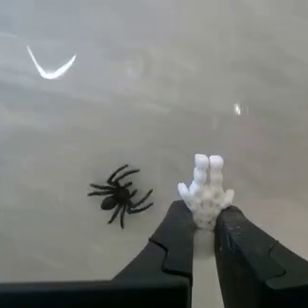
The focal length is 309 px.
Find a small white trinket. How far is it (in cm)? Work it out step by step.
Location: (204, 192)
Endpoints: (182, 199), (222, 185)
Size in the image = √((222 − 182)² + (199 − 185)²) = 42 px
Physical size ≈ 1.5 cm
Depth = focal length × physical size ÷ size in the image = 309 × 1.5 ÷ 42 = 11.0 cm
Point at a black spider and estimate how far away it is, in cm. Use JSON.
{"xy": [119, 197], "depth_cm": 15.1}
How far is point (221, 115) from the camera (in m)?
0.127
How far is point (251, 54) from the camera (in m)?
0.118
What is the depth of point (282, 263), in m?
0.066
